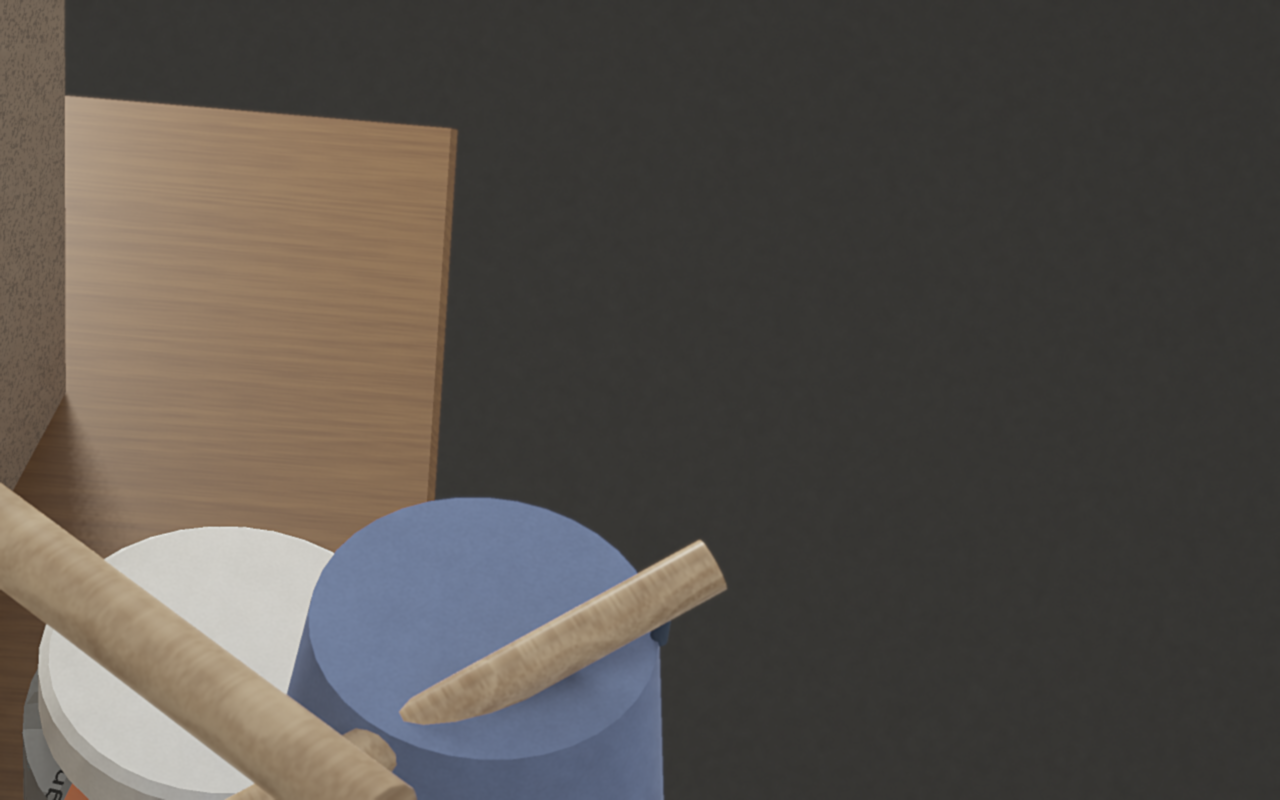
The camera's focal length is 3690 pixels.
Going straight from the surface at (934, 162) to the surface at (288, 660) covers 5.1 feet.
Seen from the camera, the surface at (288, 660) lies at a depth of 2.4 feet.
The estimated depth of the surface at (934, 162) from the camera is 7.4 feet.
